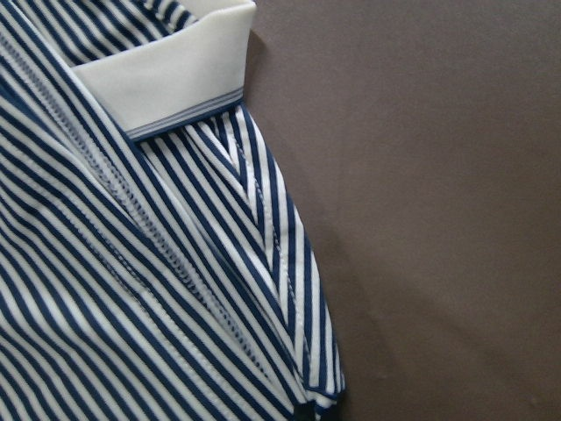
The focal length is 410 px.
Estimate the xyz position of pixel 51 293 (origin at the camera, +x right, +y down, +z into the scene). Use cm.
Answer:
(-9.4, 3.4, 16.5)

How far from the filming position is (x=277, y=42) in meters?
0.180

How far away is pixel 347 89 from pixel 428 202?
0.059 m

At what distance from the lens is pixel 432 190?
16.6 cm

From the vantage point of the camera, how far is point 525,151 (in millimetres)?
165

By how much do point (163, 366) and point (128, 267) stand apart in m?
0.042

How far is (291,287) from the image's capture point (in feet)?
0.525

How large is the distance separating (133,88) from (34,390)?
132 millimetres

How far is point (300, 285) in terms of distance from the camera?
6.33 inches

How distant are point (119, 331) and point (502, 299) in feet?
0.496

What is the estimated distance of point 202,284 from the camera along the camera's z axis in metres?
0.164

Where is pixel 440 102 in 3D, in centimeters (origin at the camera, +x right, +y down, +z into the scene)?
(6.7, -4.5, 17.1)

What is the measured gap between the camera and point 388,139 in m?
0.170

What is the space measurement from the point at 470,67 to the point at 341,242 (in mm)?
92

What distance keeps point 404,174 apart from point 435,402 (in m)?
0.089

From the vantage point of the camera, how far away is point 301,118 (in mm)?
175

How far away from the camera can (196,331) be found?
163 millimetres

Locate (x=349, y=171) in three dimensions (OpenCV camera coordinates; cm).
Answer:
(2.8, -1.6, 17.0)
